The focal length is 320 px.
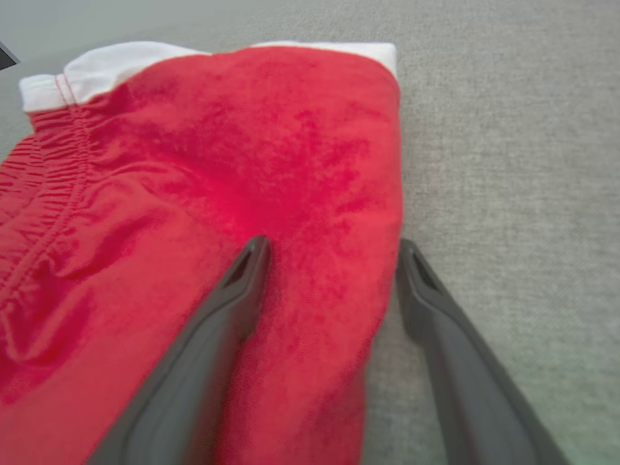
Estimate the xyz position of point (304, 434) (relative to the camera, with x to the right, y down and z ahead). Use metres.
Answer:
(-0.001, 0.045, 0.070)

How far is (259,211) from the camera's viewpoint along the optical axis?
0.109 m

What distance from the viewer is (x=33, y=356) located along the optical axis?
10.2cm

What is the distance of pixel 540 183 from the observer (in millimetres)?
92

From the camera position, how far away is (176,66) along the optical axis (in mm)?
115

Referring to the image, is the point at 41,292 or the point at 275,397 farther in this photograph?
the point at 41,292

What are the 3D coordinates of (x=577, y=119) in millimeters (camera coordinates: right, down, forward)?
(94, -40, 101)

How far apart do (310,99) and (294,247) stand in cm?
4.9

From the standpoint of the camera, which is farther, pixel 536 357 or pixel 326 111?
pixel 326 111

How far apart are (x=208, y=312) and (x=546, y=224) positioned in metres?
0.095

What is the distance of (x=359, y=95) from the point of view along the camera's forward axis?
10.0 centimetres

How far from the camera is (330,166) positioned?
9.6 centimetres

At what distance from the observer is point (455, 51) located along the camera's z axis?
0.457 ft

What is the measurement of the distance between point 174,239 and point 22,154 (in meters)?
0.085

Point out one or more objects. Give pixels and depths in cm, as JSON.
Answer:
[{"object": "garment", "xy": [194, 168], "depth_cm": 12.0}]

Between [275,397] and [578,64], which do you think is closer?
[275,397]

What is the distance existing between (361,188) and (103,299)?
0.291ft

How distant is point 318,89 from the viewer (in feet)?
0.336
